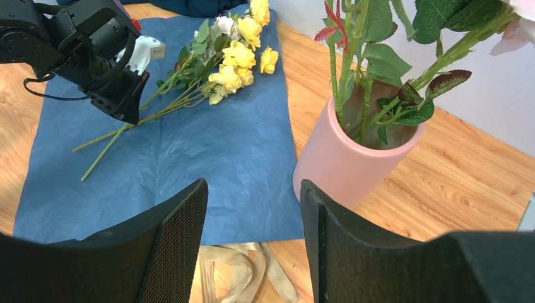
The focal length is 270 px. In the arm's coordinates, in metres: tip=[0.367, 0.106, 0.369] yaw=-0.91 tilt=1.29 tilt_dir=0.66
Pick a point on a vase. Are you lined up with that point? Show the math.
Vase: at (346, 167)
Going straight down, the gripper lands at: (263, 244)
Error right in the image: about 0.084 m
Error up in the image: about 0.050 m
Image right, in the arm's axes = (cos(yaw), sin(yaw)) = (cos(-0.91), sin(-0.91)) = (0.614, -0.790)
Image up, in the arm's axes = (-sin(yaw), cos(yaw)) = (0.790, 0.614)
Move = error right * image right + error up * image up = 0.084 * (0.614, -0.790) + 0.050 * (0.790, 0.614) = (0.091, -0.036) m
Target = tip + move = (0.367, 0.106) + (0.091, -0.036) = (0.458, 0.070) m
Distance to move = sqrt(0.091^2 + (-0.036)^2) = 0.098 m
Lined up (within 0.02 m)? 0.098 >= 0.02, so no
